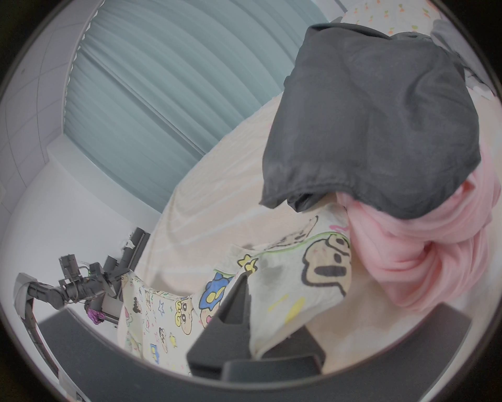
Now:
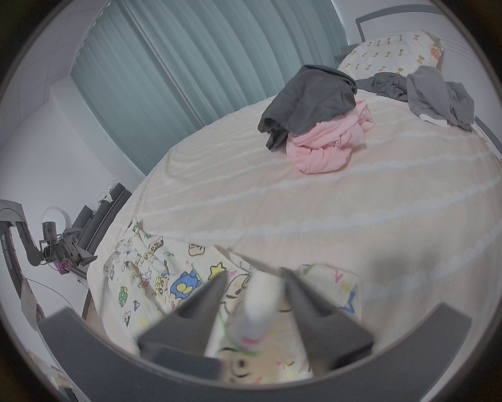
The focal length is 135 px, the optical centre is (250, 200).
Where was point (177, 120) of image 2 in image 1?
[177, 155]
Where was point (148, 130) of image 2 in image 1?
[153, 172]
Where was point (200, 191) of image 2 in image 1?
[195, 292]
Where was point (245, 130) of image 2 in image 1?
[244, 159]
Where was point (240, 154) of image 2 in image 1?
[244, 212]
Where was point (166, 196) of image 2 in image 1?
[166, 273]
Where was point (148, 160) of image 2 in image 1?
[162, 200]
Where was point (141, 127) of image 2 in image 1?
[144, 170]
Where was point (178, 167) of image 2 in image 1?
[178, 222]
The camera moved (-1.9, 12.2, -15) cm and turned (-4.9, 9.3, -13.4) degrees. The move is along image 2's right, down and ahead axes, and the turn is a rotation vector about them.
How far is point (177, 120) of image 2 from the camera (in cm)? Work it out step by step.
Same point in image 1: (177, 155)
Lens distortion: too large to triangulate
Estimated depth: about 134.2 cm
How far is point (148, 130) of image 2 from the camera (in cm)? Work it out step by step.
Same point in image 1: (153, 172)
Lens distortion: too large to triangulate
Estimated depth: about 143.5 cm
